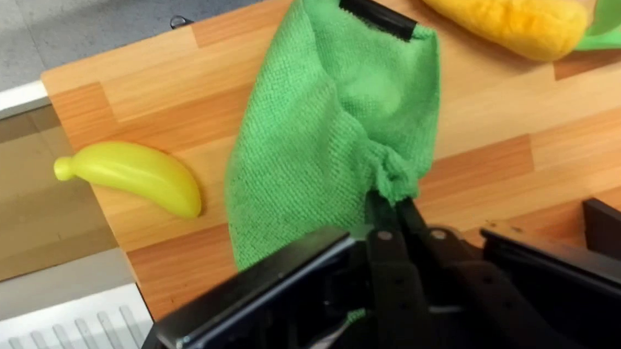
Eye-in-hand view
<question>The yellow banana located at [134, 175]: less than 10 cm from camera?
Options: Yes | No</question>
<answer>No</answer>
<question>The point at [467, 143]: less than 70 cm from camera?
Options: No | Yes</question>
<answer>Yes</answer>
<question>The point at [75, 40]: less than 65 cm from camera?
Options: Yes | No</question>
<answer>No</answer>
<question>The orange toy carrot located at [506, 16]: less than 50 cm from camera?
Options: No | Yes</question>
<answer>Yes</answer>
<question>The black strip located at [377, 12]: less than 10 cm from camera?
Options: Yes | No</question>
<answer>No</answer>
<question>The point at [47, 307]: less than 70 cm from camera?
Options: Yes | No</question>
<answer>Yes</answer>
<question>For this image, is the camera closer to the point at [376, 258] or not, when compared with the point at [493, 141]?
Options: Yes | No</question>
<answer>Yes</answer>
